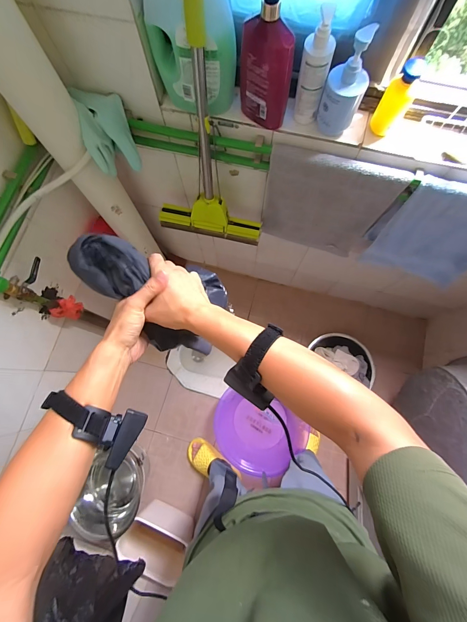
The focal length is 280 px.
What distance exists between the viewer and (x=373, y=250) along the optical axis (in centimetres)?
93.9

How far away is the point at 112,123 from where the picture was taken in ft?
2.112

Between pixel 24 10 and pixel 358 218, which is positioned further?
pixel 358 218

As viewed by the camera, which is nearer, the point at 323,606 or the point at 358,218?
the point at 323,606

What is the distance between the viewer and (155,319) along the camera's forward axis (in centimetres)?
39.1

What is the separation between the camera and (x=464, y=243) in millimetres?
791

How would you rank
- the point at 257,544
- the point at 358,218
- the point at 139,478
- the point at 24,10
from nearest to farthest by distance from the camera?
the point at 257,544 < the point at 24,10 < the point at 358,218 < the point at 139,478

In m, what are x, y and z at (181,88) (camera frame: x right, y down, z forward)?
(-0.109, -0.469, 0.591)

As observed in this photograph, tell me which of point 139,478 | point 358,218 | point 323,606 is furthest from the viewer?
point 139,478

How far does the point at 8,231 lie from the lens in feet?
2.158

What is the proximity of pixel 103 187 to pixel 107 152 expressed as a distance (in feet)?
0.452

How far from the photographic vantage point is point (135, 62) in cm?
56.5

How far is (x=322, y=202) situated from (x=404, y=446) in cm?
64.5

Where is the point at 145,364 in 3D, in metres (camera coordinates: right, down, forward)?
(-0.465, 0.283, 1.488)

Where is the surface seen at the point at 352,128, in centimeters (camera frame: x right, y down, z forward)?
(26.5, -40.6, 62.6)

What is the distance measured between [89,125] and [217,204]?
1.154ft

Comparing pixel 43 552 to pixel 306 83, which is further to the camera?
pixel 306 83

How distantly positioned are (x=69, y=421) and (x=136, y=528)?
42.10 inches

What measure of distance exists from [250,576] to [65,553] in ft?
2.885

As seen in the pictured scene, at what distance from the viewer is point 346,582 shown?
0.768 feet

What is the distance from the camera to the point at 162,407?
4.692 ft

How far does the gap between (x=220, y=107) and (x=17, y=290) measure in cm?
66.1

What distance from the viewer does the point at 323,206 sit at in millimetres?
760
